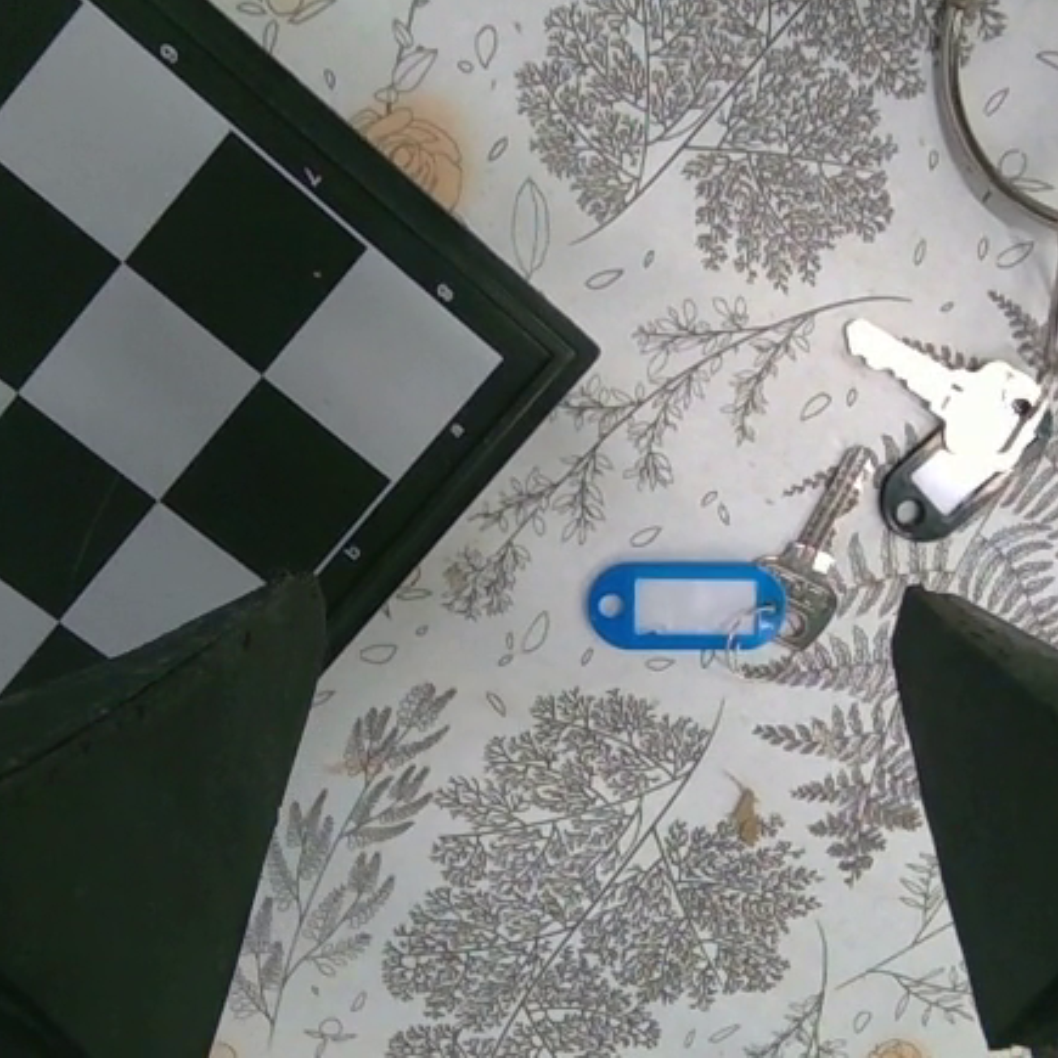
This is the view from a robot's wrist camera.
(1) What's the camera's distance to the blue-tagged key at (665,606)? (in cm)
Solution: Around 25.8 centimetres.
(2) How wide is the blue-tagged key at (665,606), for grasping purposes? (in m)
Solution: Around 0.022 metres.
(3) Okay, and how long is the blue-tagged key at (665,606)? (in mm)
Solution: Around 49 millimetres.
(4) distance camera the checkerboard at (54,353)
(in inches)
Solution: Around 8.5 inches.
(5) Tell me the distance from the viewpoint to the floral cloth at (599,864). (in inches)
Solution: Around 10.8 inches.
